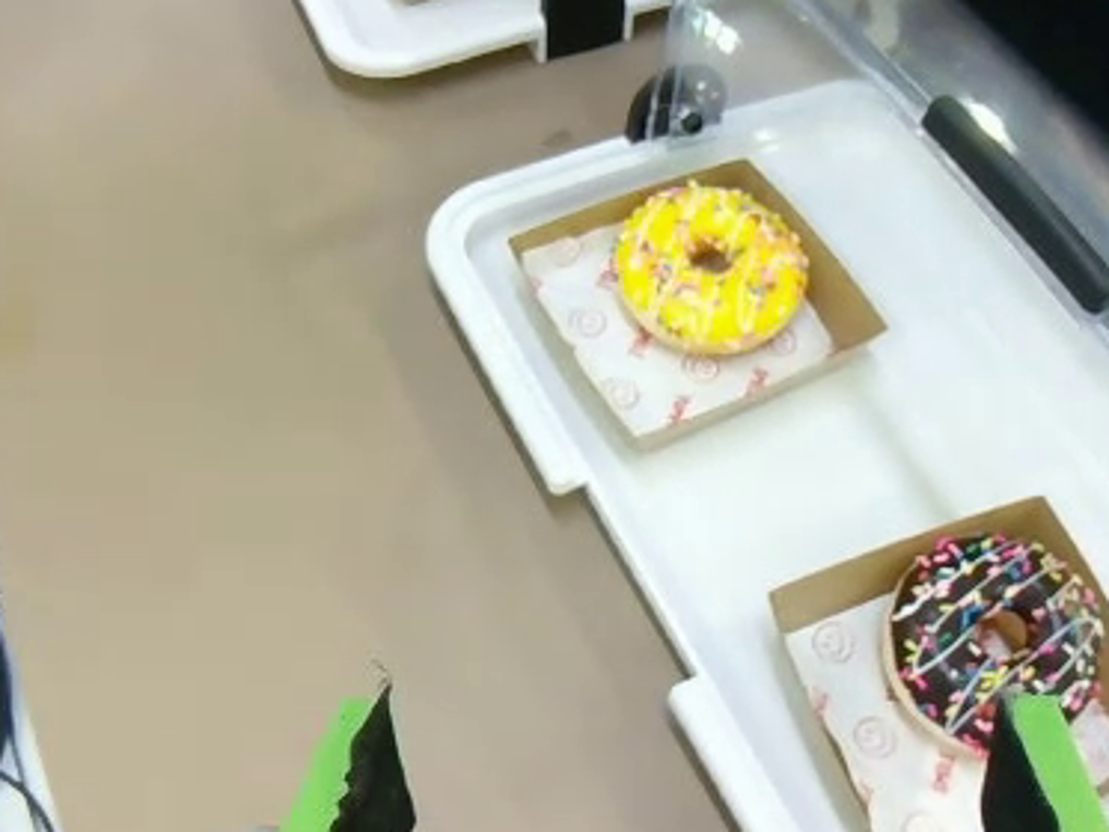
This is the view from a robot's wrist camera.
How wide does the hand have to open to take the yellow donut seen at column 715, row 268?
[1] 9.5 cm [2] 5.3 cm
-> 1
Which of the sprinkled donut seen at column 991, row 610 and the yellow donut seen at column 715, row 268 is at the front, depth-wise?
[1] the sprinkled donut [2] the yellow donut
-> 1
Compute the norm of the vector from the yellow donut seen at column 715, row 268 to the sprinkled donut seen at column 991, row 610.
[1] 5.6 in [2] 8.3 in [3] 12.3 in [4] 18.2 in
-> 2
